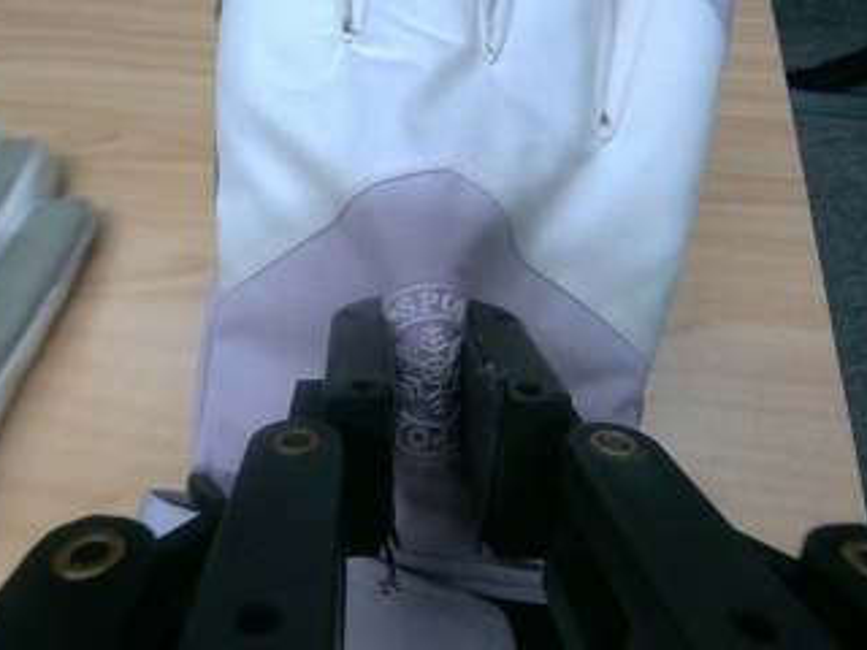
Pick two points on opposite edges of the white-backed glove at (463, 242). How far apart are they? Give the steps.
Actual size ≈ 10.2 cm
Opposite edges: (220, 242), (684, 242)
Size in the image = 684 - 220 = 464 px
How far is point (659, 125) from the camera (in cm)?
13.1
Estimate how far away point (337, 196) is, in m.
0.109
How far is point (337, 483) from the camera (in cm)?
6.4
